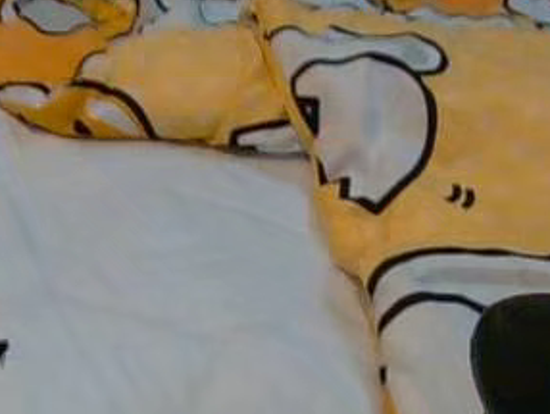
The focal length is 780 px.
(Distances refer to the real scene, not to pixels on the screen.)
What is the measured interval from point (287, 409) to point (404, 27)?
1.005ft

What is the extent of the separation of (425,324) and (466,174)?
0.450 feet

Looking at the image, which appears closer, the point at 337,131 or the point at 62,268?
the point at 62,268

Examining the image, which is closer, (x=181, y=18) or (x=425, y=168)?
(x=425, y=168)

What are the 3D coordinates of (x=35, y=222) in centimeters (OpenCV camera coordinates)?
(-13.1, 0.9, 41.5)

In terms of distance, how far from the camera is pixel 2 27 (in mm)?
620

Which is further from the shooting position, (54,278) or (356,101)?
(356,101)

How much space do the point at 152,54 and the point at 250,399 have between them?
11.14 inches

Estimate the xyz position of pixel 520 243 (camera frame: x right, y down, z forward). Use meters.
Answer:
(0.120, 0.019, 0.404)

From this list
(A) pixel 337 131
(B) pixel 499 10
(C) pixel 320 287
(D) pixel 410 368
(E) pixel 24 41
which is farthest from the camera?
(B) pixel 499 10

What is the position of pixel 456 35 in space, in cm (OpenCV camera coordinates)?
(11.8, -11.2, 54.6)

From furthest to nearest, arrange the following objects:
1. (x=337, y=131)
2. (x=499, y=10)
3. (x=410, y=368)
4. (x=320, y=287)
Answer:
(x=499, y=10), (x=337, y=131), (x=320, y=287), (x=410, y=368)

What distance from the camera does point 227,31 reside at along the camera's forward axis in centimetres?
56.0

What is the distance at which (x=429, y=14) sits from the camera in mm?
802

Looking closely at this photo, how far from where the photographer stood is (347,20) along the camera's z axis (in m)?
0.548

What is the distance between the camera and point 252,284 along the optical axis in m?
0.394

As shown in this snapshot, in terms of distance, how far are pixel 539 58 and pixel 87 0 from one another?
400mm

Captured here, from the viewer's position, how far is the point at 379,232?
42.3cm

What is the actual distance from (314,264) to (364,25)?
19.8 centimetres

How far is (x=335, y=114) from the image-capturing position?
1.577 ft

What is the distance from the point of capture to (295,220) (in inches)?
17.64

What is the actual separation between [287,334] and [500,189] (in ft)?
0.522

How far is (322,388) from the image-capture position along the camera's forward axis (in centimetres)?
33.9
